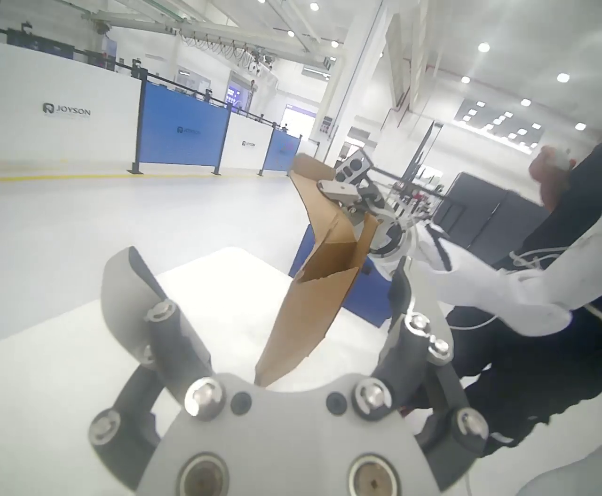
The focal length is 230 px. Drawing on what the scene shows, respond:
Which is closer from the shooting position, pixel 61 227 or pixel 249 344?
pixel 249 344

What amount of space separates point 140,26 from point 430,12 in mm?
6809

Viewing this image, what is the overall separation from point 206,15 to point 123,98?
5.29 meters

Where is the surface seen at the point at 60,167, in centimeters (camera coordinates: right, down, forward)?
(-238.3, -82.7, 214.3)

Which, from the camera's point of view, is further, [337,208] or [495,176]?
[495,176]

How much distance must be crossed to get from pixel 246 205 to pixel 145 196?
4.145 feet

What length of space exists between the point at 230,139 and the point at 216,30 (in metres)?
4.09

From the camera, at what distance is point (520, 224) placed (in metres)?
3.27

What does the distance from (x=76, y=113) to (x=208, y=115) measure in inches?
64.47

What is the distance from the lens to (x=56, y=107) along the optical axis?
73.10 inches

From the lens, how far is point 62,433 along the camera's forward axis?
250mm

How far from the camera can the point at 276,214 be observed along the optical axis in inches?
131.50

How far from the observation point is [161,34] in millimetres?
4734

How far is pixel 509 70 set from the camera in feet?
16.21

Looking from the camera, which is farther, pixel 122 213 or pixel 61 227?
pixel 122 213

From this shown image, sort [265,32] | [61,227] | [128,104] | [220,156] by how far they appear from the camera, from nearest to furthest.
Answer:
[61,227] < [128,104] < [220,156] < [265,32]

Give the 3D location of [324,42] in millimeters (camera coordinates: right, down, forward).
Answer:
(876, -5578, 5811)

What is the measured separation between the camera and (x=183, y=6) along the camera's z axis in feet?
15.94

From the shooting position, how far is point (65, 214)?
1.67 m

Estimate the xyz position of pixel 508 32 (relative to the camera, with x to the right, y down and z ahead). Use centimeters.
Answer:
(470.3, -468.5, 414.3)

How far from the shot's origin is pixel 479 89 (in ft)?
19.15

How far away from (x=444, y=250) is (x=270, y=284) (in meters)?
0.46

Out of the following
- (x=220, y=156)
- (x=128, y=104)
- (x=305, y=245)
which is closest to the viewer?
(x=305, y=245)
